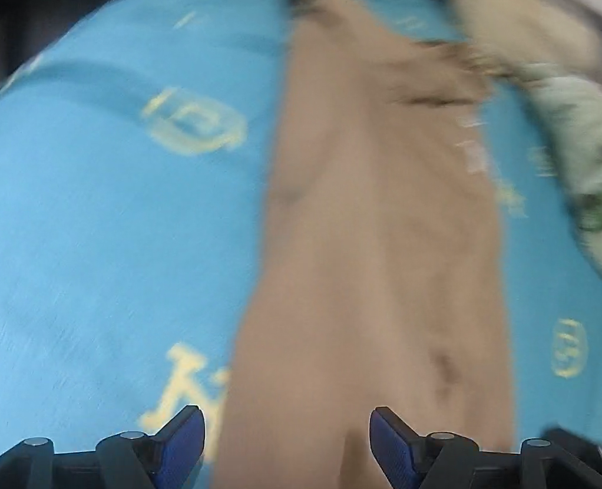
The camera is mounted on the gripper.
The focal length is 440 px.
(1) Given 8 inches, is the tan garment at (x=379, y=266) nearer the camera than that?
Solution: No
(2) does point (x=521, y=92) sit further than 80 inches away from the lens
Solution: No
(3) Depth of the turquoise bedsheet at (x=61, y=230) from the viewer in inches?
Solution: 8.9 inches
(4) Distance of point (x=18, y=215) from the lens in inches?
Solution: 8.7 inches
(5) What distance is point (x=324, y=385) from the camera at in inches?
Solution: 8.9 inches
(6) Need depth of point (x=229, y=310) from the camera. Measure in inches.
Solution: 9.3 inches
